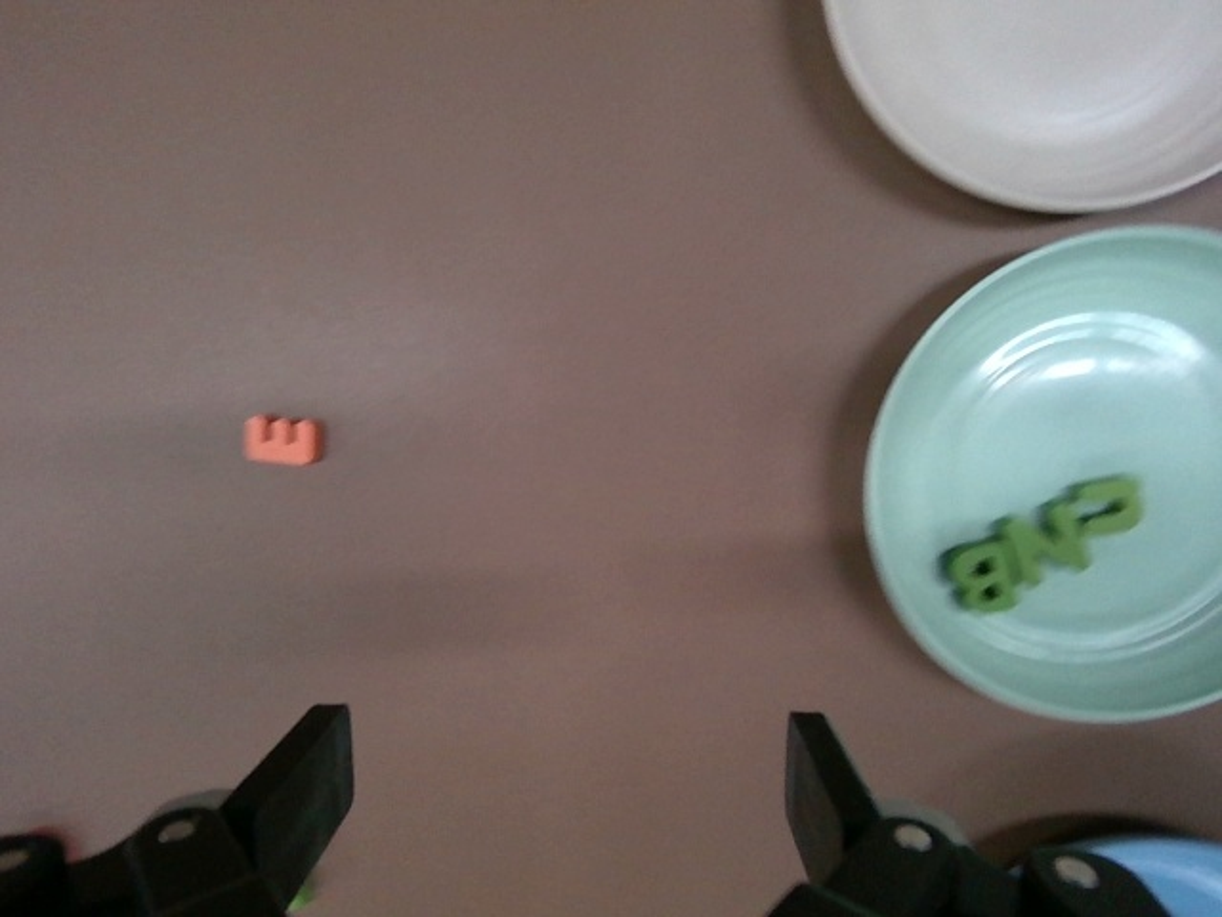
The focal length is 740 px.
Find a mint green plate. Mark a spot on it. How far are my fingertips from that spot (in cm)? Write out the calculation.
Where the fingertips would meet: at (570, 746), depth: about 16.4 cm
Mint green plate: at (1072, 371), depth: about 30.7 cm
Forward = object depth - fingertip depth = 30.7 - 16.4 = 14.3 cm
Right of the fingertips: about 20.1 cm
Down from the fingertips: about -10.2 cm
Total distance = sqrt(forward^2 + right^2 + down^2) = sqrt(14.3^2 + 20.1^2 + (-10.2)^2) = 26.7 cm
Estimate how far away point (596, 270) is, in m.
0.324
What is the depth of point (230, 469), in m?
0.350
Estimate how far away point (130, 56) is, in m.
0.328
